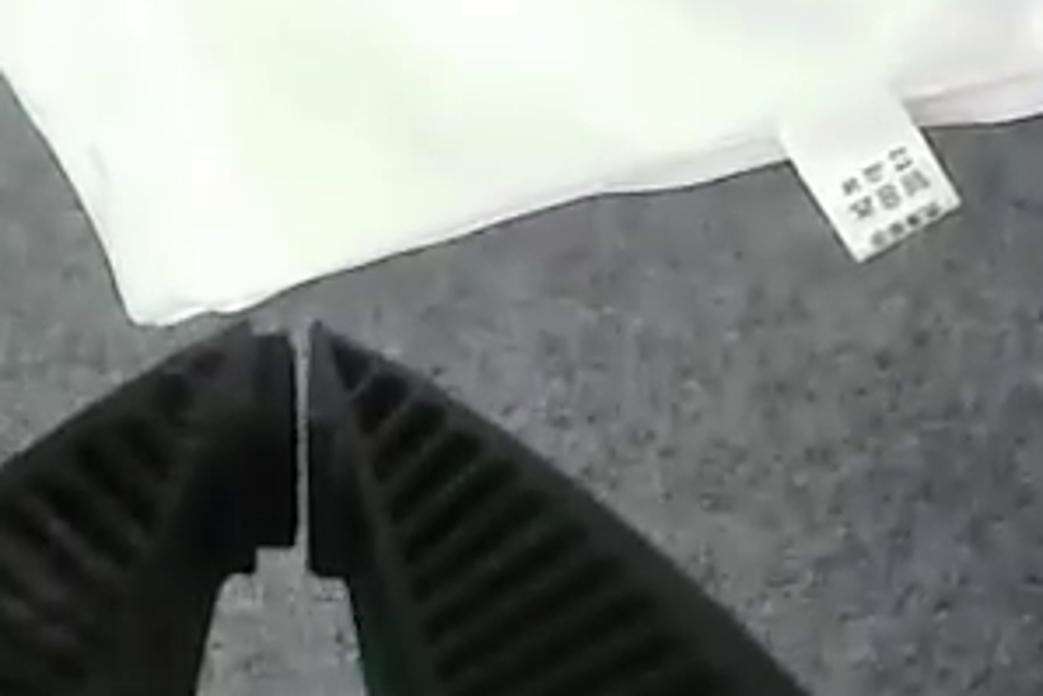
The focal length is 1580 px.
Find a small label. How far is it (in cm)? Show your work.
Pixel: (883, 183)
Opposite edges: (827, 95), (907, 235)
Size in the image = √((907 − 827)² + (235 − 95)²) = 161 px
Physical size ≈ 1.8 cm
Distance = focal length × physical size / size in the image = 1580 × 1.8 / 161 = 17.7 cm
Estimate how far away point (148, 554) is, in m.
0.105
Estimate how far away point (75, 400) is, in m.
0.232
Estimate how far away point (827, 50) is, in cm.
18.6
